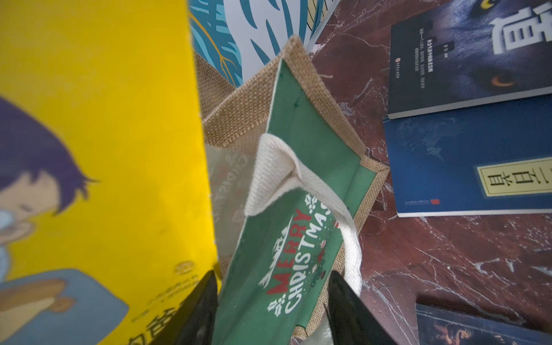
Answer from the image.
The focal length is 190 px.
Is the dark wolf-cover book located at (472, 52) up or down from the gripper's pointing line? up
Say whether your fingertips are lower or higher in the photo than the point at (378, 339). higher
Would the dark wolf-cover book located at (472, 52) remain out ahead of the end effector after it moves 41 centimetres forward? no
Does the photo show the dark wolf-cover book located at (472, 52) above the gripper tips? yes
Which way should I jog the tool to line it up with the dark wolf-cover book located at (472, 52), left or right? right
